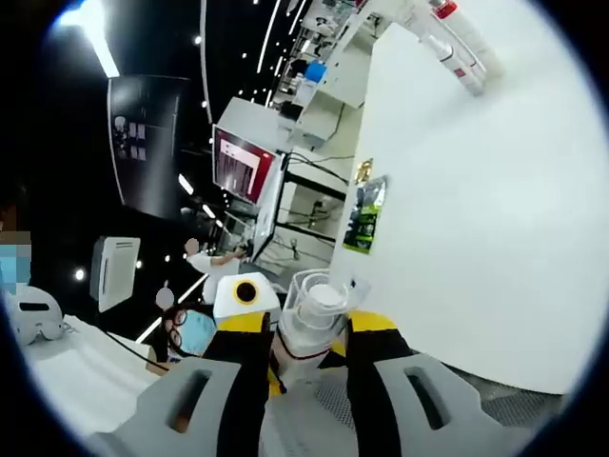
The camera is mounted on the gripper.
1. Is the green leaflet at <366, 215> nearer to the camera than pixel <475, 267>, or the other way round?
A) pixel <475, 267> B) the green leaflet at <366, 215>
A
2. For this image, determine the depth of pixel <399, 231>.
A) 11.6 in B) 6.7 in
A
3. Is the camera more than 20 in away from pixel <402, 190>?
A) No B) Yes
A
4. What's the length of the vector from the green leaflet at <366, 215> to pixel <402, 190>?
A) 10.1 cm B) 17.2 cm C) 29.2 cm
A
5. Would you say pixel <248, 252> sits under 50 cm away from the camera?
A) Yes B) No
B
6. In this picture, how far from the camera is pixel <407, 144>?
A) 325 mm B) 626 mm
A
